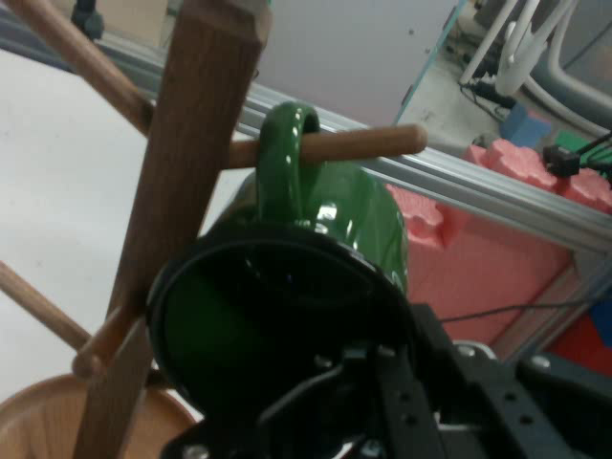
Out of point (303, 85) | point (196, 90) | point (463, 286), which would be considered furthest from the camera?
point (463, 286)

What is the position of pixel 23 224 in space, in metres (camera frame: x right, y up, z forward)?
(-0.244, 0.004, 0.502)

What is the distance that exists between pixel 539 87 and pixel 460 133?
0.899 metres

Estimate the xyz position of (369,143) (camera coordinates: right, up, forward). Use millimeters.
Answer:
(18, 24, 166)

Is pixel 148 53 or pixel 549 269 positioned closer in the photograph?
pixel 148 53

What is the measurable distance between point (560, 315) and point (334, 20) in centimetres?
76.1

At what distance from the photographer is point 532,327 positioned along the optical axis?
1.264 metres

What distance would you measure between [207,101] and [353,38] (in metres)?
0.990

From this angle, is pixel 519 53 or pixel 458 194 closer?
pixel 458 194

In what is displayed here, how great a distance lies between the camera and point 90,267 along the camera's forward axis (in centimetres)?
49.4

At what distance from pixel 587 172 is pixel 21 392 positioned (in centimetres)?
115.2

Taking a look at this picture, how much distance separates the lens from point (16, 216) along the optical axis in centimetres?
50.6

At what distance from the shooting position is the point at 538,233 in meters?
1.070

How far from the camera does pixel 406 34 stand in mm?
1080

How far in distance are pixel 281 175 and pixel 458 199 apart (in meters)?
0.918

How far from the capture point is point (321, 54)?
110.4cm

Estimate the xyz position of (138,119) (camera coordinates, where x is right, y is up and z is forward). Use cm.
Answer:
(-5.0, 3.2, 17.2)

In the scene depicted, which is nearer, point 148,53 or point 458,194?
point 148,53

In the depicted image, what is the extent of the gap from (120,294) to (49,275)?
30.0cm

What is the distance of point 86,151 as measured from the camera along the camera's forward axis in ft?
1.975

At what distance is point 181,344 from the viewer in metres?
0.188

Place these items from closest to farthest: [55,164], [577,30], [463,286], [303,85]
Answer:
1. [55,164]
2. [303,85]
3. [463,286]
4. [577,30]

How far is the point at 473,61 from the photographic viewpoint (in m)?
2.833
